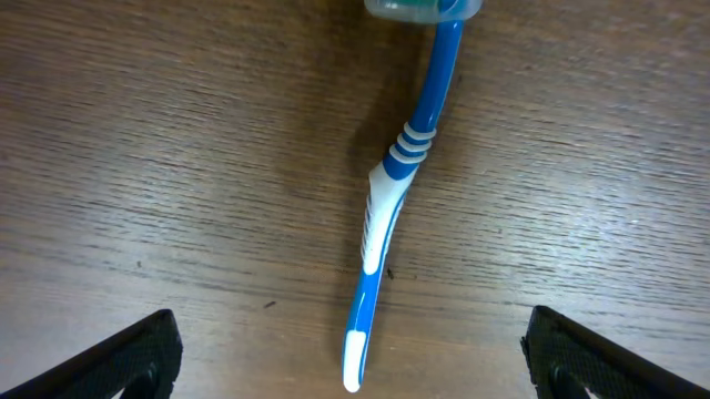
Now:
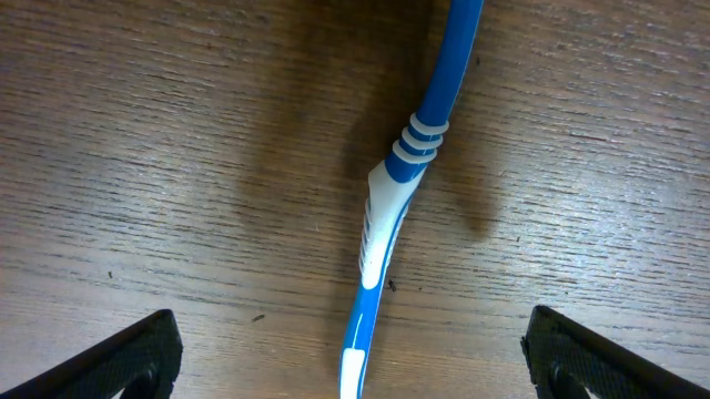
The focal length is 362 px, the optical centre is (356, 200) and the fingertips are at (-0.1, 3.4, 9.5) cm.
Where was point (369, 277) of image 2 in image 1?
[370, 265]
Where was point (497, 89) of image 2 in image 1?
[477, 101]
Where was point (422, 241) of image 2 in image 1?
[416, 232]
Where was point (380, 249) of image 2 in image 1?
[379, 238]
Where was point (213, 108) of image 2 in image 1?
[238, 117]
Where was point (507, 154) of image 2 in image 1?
[488, 156]
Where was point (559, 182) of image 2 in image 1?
[533, 180]
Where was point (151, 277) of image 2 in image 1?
[175, 267]
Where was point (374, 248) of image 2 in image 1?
[374, 239]
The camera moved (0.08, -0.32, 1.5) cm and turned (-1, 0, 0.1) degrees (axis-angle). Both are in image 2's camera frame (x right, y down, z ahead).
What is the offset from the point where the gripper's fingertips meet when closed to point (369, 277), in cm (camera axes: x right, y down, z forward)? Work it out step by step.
In image 1: (370, 265)
Lens distortion: small
Without the rotation = (370, 265) rotated by (1, 0, -0.1) degrees = (370, 258)
Disparity in y = 258 − 277 = -19 px
Pixels from centre = 258 − 200 = 58 px
Depth = (focal length × move down − pixels from centre × move ahead) / disparity = (362 × (-0.32) − 58 × 1.5) / (-19) = (-115.84 − 87) / (-19) = -202.84 / (-19) = 10.7 cm
Right of the camera = (x − centre x) × depth / focal length = (369 − 356) × 10.7 / 362 = 0.4 cm
Down from the camera = (y − centre y) × depth / focal length = (277 − 200) × 10.7 / 362 = 2.3 cm
From the fingertips = (right, down, depth) − fingertips = (0.4, 2.3, 10.7) − (-0.1, 3.4, 9.5) = (0.5, -1.1, 1.2) cm
Would closing now pinch that exact spot? no
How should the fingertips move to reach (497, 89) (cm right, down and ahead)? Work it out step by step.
In image 1: (477, 101)
Lens distortion: small
Without the rotation = (477, 101) rotated by (1, 0, -0.1) degrees = (477, 94)
Disparity in x = 477 − 497 = -20 px
Pixels from centre = 477 − 356 = 121 px
Depth = (focal length × move right − pixels from centre × move ahead) / disparity = (362 × 0.08 − 121 × 1.5) / (-20) = (28.96 − 181.5) / (-20) = -152.54 / (-20) = 7.6 cm
Right of the camera = (x − centre x) × depth / focal length = (497 − 356) × 7.6 / 362 = 3.0 cm
Down from the camera = (y − centre y) × depth / focal length = (89 − 200) × 7.6 / 362 = -2.3 cm
From the fingertips = (right, down, depth) − fingertips = (3.0, -2.3, 7.6) − (-0.1, 3.4, 9.5) = (3.1, -5.7, -1.9) cm
Would closing now pinch that exact spot? no
